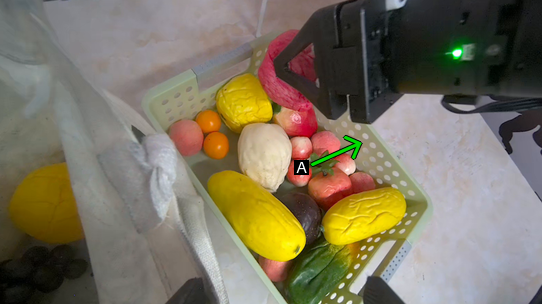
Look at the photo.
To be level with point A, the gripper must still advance 22.8 cm.
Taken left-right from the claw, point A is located 11.0 cm to the right.
